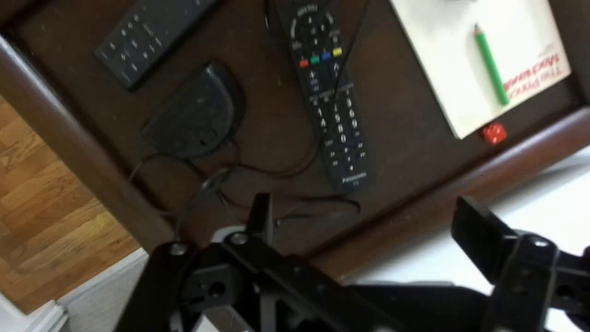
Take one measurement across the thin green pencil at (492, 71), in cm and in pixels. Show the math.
Actual size ≈ 9.0 cm
Endpoints: (475, 23), (505, 105)
Size in the image = √((505 - 475)² + (105 - 23)²) = 87 px
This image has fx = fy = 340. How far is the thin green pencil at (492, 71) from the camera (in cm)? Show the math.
Distance from the camera = focal length × actual size / size in the image = 340 × 9.0 / 87 = 35.2 cm
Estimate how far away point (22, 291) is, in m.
1.20
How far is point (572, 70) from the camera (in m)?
0.34
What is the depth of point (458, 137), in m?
0.37
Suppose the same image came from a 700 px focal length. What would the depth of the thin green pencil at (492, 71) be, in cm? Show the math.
Distance from the camera = focal length × actual size / size in the image = 700 × 9.0 / 87 = 72.4 cm
